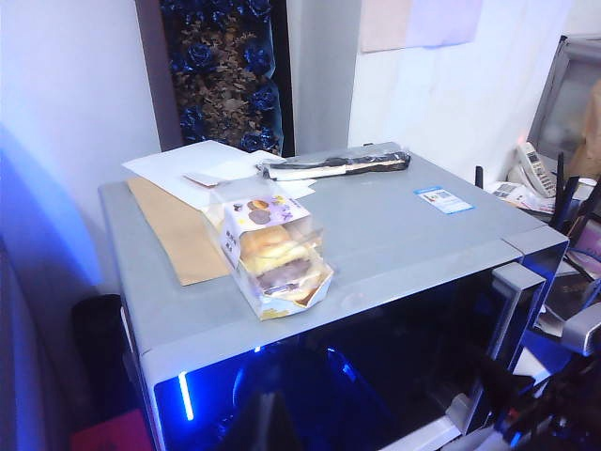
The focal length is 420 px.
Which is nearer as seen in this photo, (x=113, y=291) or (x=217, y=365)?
(x=217, y=365)

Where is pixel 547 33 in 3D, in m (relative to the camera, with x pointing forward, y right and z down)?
(0.975, 0.543, -0.441)

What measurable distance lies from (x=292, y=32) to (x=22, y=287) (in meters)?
0.722

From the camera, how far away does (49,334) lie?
899 mm

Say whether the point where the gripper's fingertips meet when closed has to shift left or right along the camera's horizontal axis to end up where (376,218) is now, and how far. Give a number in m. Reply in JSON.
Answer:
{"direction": "right", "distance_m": 0.085}

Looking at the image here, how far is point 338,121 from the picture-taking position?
32.63 inches

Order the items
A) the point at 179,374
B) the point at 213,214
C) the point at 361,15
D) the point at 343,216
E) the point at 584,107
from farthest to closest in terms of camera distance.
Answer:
the point at 584,107, the point at 361,15, the point at 343,216, the point at 213,214, the point at 179,374

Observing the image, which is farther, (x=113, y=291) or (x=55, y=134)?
(x=113, y=291)

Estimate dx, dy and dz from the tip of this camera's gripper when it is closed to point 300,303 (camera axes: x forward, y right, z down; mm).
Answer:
(235, 2, 22)

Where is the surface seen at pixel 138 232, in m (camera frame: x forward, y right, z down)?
(0.427, -0.170, 0.006)

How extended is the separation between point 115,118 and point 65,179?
0.142m

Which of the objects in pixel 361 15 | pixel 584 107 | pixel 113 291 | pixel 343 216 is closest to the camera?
pixel 343 216

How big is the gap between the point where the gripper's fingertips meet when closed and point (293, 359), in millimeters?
258

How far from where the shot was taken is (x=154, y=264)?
0.385 metres

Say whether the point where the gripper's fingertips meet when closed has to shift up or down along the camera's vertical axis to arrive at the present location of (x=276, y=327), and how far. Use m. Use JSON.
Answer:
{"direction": "down", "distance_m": 0.040}

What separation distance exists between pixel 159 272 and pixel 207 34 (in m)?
0.466

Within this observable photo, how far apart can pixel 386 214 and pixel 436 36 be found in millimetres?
491

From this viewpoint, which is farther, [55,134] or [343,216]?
[55,134]

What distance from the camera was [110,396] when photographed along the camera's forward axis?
943 mm

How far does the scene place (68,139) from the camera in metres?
0.742

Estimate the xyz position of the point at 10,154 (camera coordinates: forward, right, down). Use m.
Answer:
(0.709, -0.494, -0.119)

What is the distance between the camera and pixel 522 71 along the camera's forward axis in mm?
991

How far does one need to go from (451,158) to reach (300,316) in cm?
78.4

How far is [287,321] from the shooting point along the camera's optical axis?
1.102 feet

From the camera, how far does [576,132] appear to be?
1.191m

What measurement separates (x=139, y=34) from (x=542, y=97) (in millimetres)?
967

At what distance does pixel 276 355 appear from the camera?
33.1 centimetres
